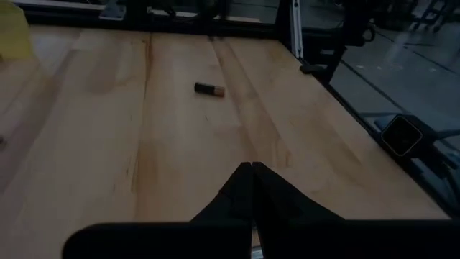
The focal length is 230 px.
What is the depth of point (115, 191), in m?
0.225
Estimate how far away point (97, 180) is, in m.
0.230
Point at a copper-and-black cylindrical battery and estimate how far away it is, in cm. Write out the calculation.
Pixel: (203, 88)
Endpoints: (195, 86), (224, 93)
Size in the image = sqrt((224 - 195)^2 + (93 - 86)^2) = 30 px
Real size: about 4.8 cm
Distance from the camera = focal length * real size / size in the image = 230 * 4.8 / 30 = 36.8 cm
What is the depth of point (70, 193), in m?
0.216
